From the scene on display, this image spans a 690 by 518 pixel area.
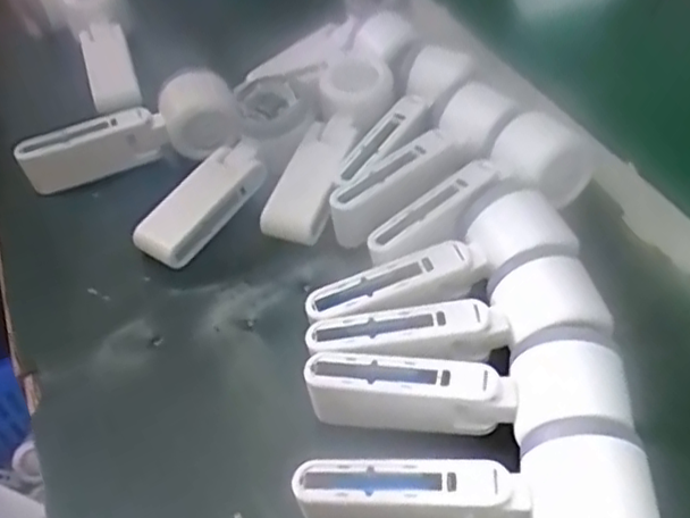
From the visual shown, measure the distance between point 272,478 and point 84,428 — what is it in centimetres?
14.2

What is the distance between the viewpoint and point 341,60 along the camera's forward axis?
0.536 metres

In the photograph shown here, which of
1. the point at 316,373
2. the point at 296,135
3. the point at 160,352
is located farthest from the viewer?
the point at 296,135

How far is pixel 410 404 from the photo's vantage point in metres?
0.381

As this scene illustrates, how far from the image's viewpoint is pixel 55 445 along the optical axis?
0.458 metres

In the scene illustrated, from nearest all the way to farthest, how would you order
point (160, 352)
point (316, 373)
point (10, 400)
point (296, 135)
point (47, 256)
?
point (316, 373) → point (160, 352) → point (296, 135) → point (47, 256) → point (10, 400)

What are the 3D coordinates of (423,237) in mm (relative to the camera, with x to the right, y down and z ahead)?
(48, -13, 446)

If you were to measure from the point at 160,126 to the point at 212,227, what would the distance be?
90 mm

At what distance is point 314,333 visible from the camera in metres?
0.403

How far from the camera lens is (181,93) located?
1.694ft

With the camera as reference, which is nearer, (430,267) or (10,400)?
(430,267)

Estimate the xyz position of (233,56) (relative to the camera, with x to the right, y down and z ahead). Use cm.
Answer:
(-15.3, -27.6, 99.3)

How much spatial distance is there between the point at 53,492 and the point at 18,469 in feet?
1.470

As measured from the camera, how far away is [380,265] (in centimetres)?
43.1

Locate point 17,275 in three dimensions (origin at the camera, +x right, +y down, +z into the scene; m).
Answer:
(-0.258, 0.013, 0.573)

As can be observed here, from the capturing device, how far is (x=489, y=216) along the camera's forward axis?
440 millimetres

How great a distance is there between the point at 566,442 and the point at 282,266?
0.739ft

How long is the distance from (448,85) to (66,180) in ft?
0.962

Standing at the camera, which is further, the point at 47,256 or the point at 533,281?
the point at 47,256

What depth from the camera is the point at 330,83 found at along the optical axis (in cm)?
51.7

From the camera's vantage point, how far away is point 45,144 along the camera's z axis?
1.643 ft

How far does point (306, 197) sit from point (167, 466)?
208mm

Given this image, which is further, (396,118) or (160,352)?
(396,118)
